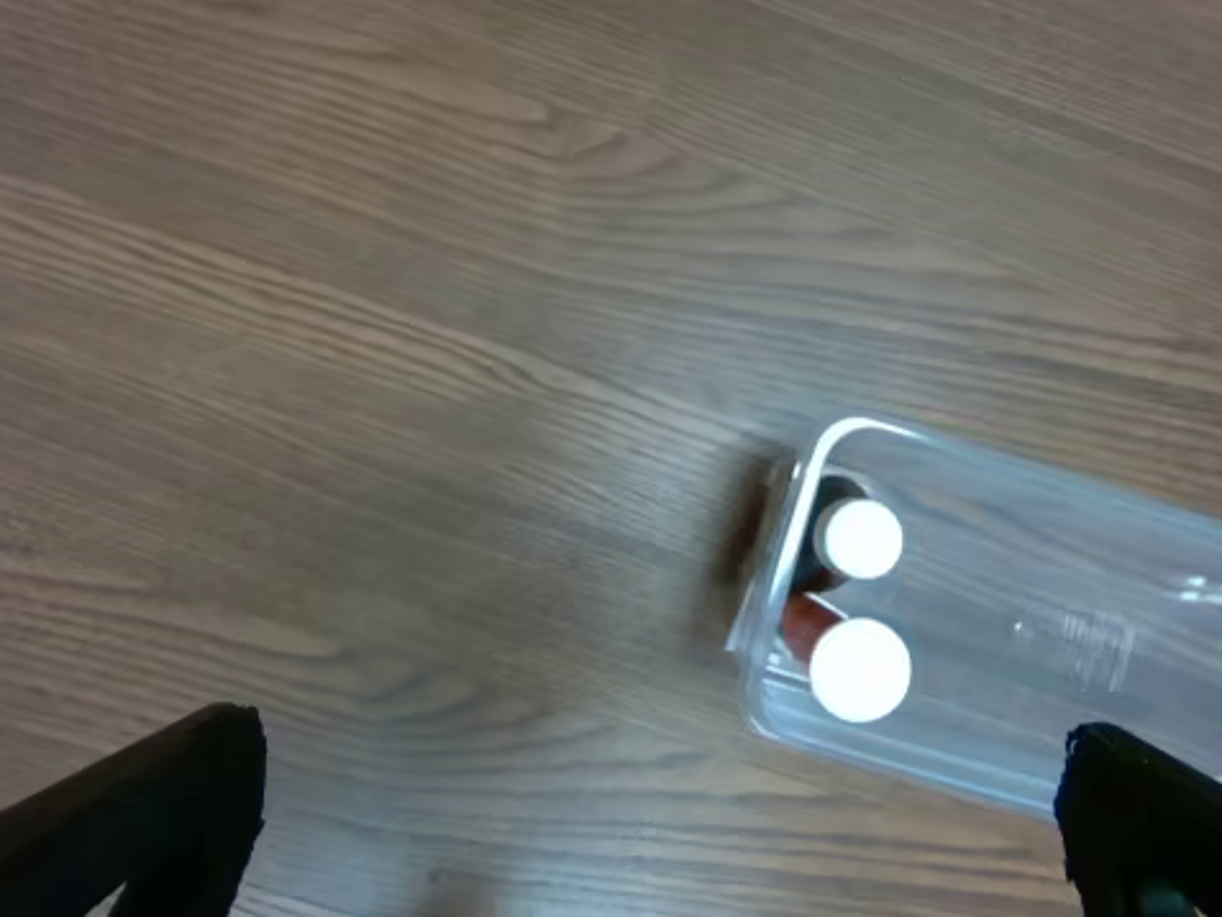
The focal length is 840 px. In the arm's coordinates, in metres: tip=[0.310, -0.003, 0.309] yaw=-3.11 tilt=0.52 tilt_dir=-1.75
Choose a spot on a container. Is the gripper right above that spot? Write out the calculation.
Container: at (1084, 605)
Where the gripper would land: (585, 559)
Error right in the image ≈ 0.263 m
Error up in the image ≈ -0.025 m
Image right, in the arm's axes = (cos(yaw), sin(yaw)) = (cos(-3.11), sin(-3.11)) = (-1.000, -0.032)
Image up, in the arm's axes = (-sin(yaw), cos(yaw)) = (0.032, -1.000)
Move = error right · image right + error up · image up = 0.263 · (-1.000, -0.032) + (-0.025) · (0.032, -1.000) = (-0.264, 0.017) m
Goal = tip + move = (0.310, -0.003) + (-0.264, 0.017) = (0.046, 0.014) m
Length of the move = √((-0.264)² + 0.017²) = 0.265 m
Lined up (within 0.02 m)? 0.265 ≥ 0.02, so no
